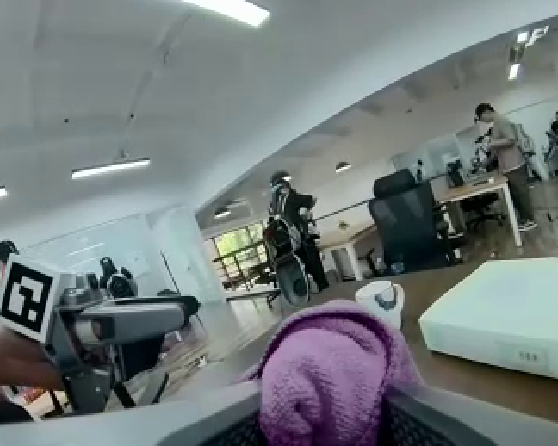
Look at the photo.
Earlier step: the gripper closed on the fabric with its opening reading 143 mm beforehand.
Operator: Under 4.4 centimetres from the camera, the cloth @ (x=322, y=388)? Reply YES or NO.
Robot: NO
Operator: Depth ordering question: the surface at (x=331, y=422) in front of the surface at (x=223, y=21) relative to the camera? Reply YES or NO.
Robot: YES
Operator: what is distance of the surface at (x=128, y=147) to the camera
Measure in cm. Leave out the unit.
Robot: 498
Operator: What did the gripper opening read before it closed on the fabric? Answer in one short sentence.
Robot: The gripper opening read 143 mm.
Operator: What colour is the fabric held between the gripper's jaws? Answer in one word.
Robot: Purple
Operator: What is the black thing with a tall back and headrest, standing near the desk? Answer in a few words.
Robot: An office chair
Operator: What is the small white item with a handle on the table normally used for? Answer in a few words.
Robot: Holding drinks
